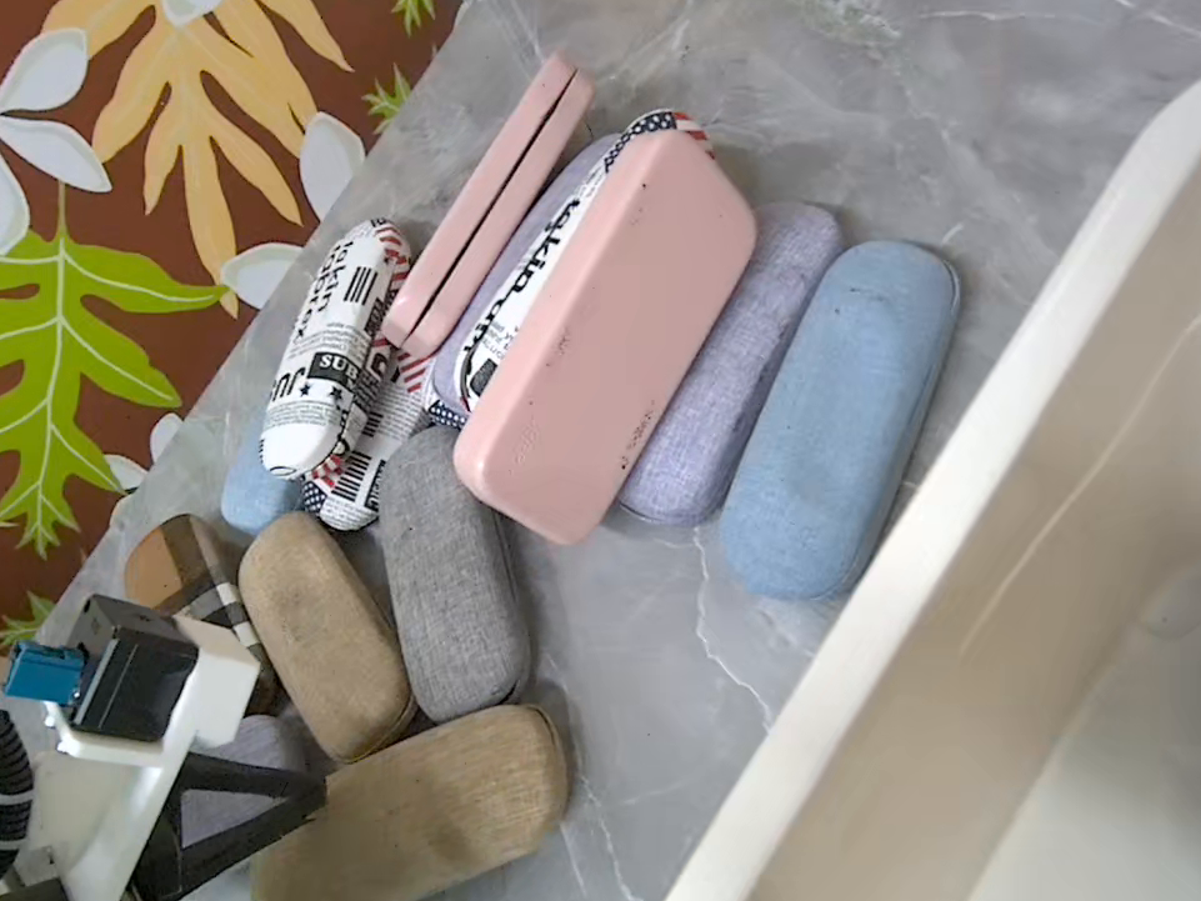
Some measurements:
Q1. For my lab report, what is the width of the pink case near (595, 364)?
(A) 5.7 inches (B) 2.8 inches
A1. B

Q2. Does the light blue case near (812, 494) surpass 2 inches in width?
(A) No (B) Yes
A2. B

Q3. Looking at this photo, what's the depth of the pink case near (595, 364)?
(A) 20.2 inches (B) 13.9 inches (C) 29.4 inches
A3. B

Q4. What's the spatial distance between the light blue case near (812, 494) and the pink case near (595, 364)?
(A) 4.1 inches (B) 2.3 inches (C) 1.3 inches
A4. A

